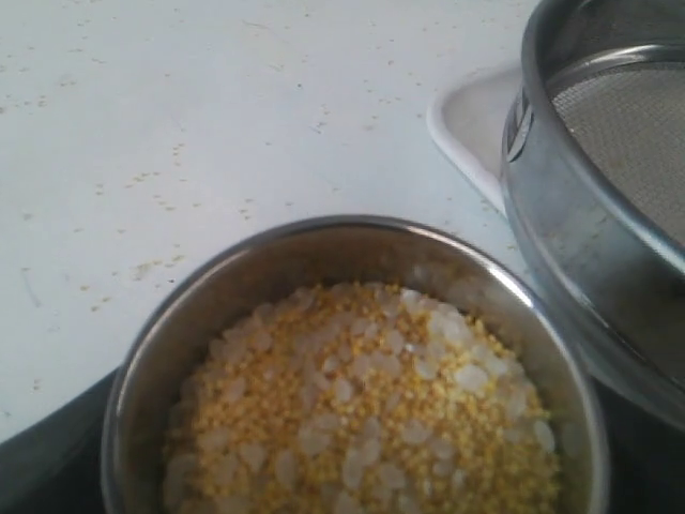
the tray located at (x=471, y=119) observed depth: 222 millimetres
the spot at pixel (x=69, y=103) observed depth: 239 millimetres
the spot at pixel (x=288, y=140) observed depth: 223 millimetres
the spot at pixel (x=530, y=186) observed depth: 151 millimetres
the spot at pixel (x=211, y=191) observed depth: 204 millimetres
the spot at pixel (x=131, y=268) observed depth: 180 millimetres
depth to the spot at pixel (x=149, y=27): 281 millimetres
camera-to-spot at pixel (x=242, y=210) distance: 198 millimetres
